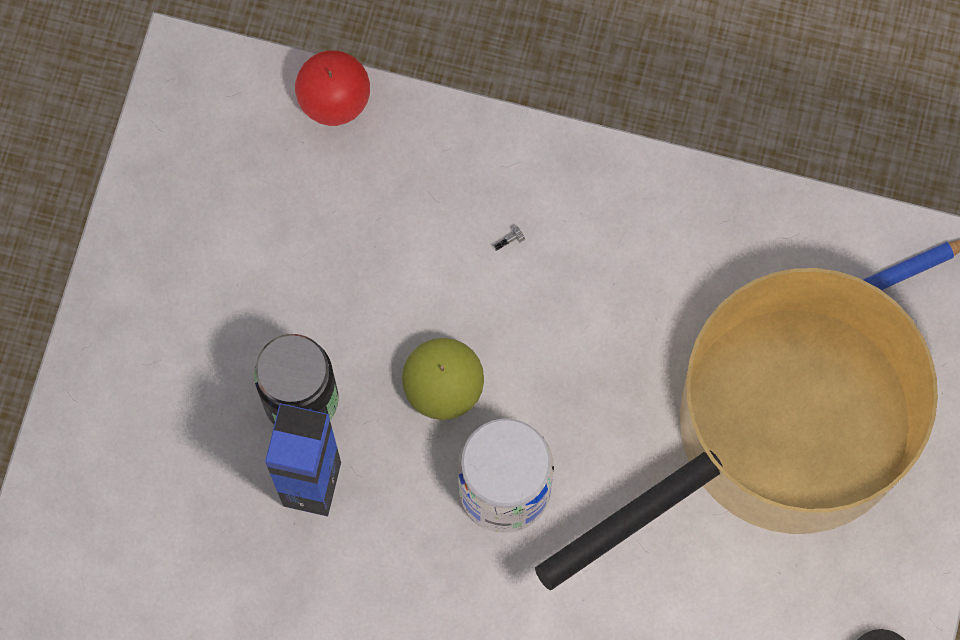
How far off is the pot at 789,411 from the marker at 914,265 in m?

I'd say 0.16 metres.

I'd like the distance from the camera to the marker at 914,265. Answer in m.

About 2.21 metres.

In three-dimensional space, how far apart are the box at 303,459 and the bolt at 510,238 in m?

Best guess: 0.33 metres.

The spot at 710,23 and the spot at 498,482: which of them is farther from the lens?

The spot at 710,23, it's more distant.

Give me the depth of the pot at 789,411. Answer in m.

Depth: 2.19 metres.

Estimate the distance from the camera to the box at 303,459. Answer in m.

Maybe 2.00 metres.

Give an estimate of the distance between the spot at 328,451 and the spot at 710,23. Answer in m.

Roughly 1.23 metres.

